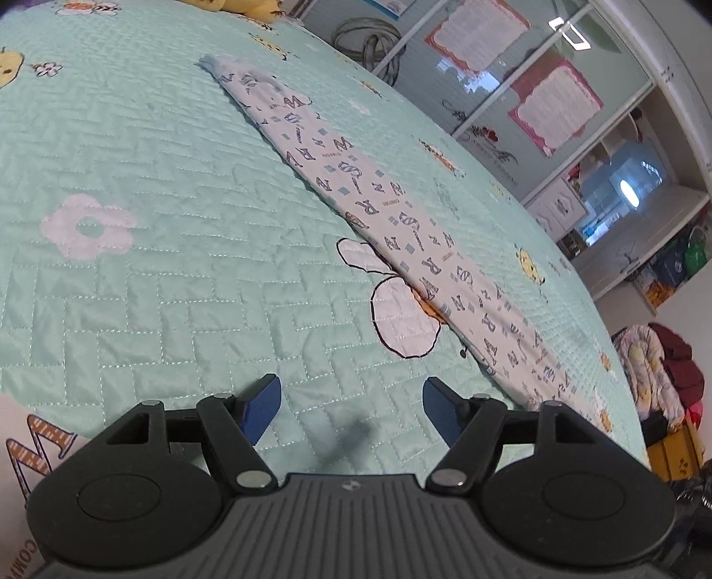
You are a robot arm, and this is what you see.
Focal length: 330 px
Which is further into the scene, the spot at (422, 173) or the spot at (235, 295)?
the spot at (422, 173)
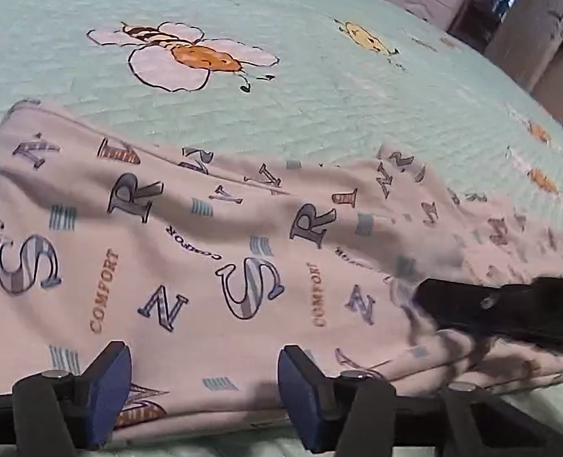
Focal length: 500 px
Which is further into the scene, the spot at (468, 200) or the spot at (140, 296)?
the spot at (468, 200)
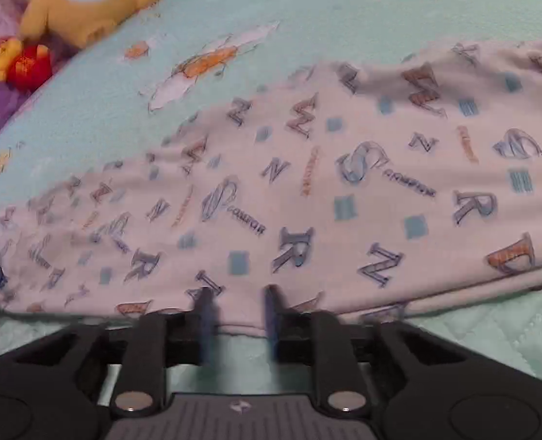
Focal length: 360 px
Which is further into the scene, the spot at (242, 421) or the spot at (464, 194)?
the spot at (464, 194)
